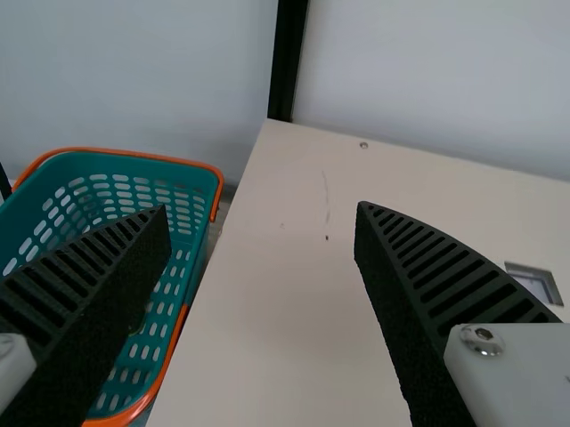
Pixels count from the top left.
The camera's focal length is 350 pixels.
the spot at (495, 199) z-depth (mm):
518
camera-to-spot at (434, 89) distance (mm):
550
sensor-to-basket at (178, 161) distance (mm):
561
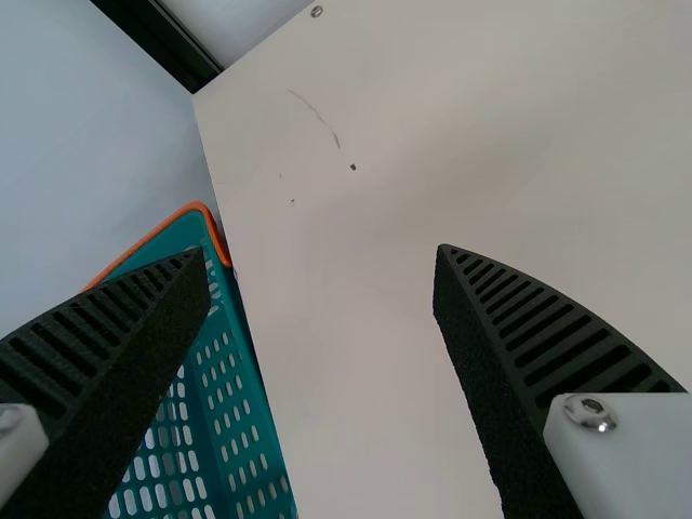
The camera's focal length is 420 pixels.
the spot at (420, 364) z-depth (mm):
260
camera-to-spot at (642, 85) distance (mm):
260
sensor-to-spot at (629, 35) distance (mm):
276
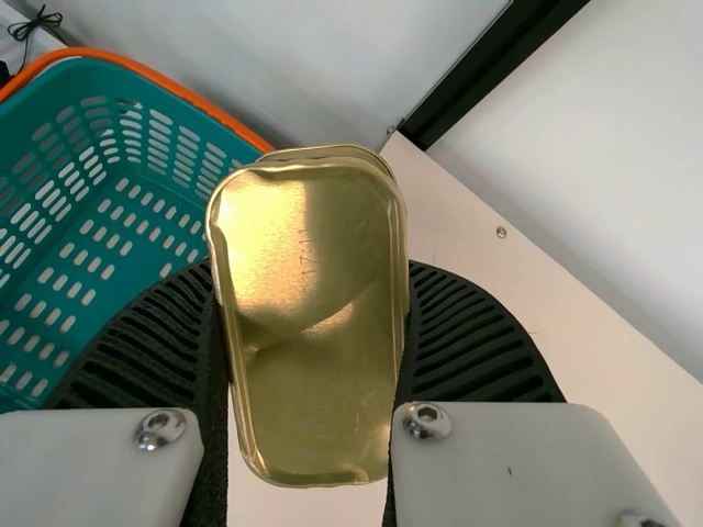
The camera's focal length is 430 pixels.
the basket at (126, 232) z-depth (mm):
561
camera-to-gold can at (313, 331) distance (mm):
107
sensor-to-spot at (687, 298) distance (mm):
541
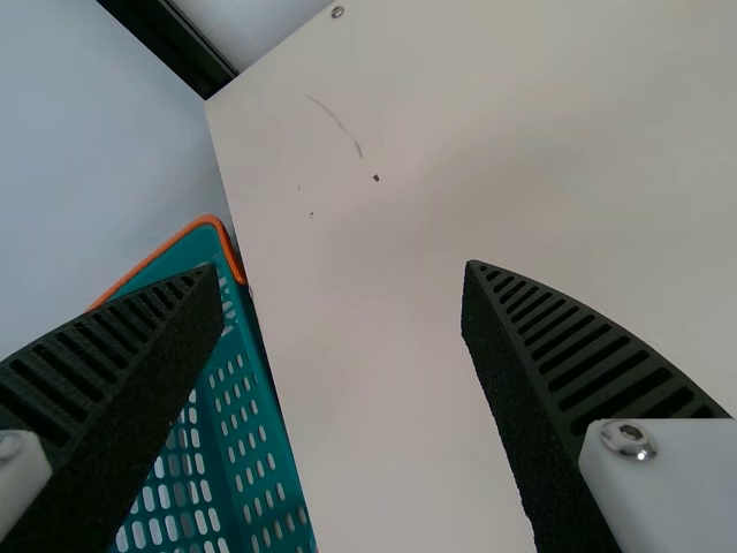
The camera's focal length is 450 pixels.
the spot at (167, 88) z-depth (mm):
504
camera-to-spot at (109, 451) distance (mm):
78
sensor-to-spot at (51, 212) distance (mm):
571
